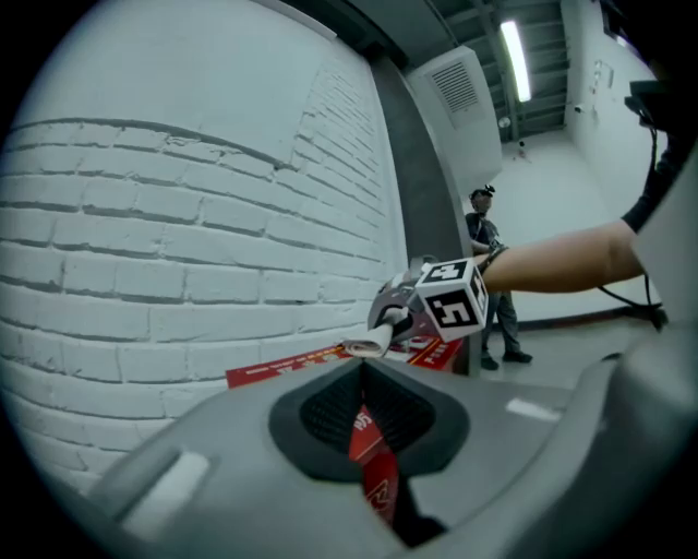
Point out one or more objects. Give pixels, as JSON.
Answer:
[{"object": "person", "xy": [504, 318]}]

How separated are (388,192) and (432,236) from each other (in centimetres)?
27.6

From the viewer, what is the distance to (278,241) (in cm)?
31.8

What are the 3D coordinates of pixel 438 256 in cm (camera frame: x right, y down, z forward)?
(29.5, -7.2, 53.1)

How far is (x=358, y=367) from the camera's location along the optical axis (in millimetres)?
99

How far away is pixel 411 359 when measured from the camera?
0.747 ft

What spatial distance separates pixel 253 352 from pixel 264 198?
1.003 feet

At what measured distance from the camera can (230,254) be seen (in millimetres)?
250

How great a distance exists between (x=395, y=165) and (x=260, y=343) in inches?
34.02

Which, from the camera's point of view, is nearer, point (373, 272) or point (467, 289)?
point (467, 289)

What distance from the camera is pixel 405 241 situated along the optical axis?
62.6 cm

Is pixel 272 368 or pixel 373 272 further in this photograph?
pixel 373 272

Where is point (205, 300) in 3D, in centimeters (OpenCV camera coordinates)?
(-24.2, 4.0, 21.3)

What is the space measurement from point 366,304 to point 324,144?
525 mm

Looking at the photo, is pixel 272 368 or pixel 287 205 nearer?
pixel 272 368

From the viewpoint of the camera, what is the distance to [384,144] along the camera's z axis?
708mm

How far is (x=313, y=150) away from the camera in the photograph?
40.5 centimetres

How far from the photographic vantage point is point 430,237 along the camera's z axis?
558 mm
